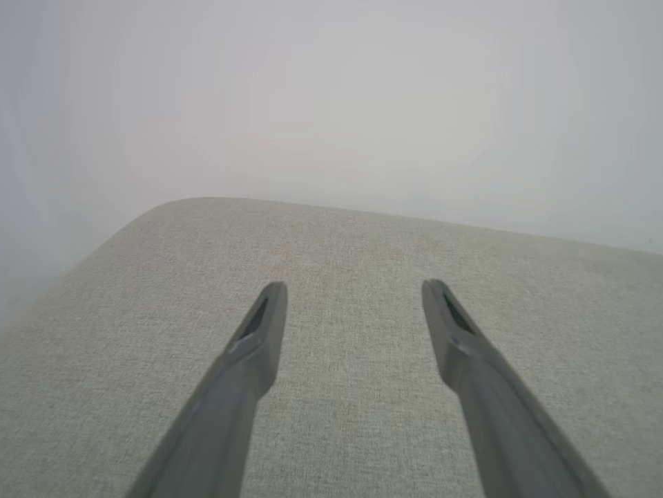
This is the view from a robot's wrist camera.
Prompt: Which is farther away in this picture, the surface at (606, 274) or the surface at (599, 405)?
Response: The surface at (606, 274).

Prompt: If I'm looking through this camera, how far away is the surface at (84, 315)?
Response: 29.2 centimetres.

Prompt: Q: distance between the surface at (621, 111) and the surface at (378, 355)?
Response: 62.6 centimetres.

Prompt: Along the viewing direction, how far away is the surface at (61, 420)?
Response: 21.3 centimetres.

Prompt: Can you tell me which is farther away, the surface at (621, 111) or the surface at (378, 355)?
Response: The surface at (621, 111).

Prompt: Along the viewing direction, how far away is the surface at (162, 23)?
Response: 52.8 centimetres.

